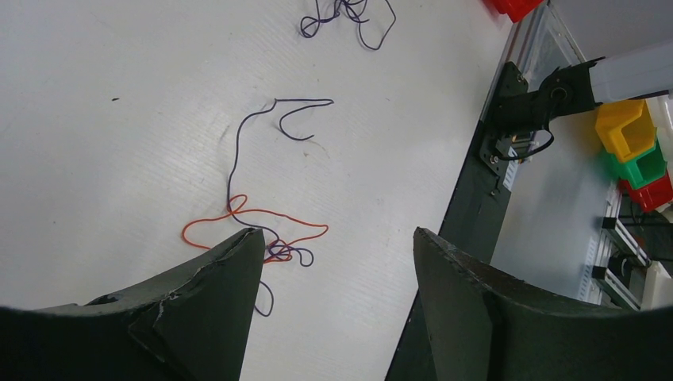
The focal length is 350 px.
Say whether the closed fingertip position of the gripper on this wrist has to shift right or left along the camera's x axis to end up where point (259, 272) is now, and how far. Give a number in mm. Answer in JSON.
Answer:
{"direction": "left", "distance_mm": 33}

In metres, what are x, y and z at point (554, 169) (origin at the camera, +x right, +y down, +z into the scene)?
(0.420, -0.048, 0.673)

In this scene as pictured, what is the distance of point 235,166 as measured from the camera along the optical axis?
1.054 ft

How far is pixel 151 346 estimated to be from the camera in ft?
0.206

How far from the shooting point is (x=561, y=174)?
69.0cm

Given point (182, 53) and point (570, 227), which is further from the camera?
point (570, 227)

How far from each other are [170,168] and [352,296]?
239 millimetres

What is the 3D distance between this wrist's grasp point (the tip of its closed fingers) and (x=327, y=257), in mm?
240

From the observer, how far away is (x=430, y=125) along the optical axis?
1.563 feet

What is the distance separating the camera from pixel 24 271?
9.61 inches

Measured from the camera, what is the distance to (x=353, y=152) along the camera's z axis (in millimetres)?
404

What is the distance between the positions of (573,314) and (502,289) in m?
0.031

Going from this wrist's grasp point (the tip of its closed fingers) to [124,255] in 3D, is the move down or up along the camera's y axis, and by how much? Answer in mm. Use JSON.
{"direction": "down", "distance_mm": 32}

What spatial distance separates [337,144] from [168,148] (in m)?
0.174

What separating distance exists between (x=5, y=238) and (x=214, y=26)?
9.22 inches

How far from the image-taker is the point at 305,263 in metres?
0.368

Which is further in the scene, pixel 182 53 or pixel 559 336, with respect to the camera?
pixel 182 53

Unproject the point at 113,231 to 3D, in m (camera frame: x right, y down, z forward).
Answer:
(-0.183, 0.030, 0.273)

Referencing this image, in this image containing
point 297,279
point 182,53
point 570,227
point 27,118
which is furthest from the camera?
point 570,227

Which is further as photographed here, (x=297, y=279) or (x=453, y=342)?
(x=297, y=279)

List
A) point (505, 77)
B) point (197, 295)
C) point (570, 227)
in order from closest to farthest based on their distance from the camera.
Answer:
point (197, 295)
point (505, 77)
point (570, 227)

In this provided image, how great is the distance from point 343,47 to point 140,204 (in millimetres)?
270

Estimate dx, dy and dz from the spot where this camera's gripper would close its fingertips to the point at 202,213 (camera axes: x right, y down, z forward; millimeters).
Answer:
(-124, 0, 162)

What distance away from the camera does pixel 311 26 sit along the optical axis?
1.225 ft

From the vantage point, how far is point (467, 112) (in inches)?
20.51

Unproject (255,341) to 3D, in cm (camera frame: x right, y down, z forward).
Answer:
(-8.4, 14.6, 33.8)

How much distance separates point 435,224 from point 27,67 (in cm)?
44.8
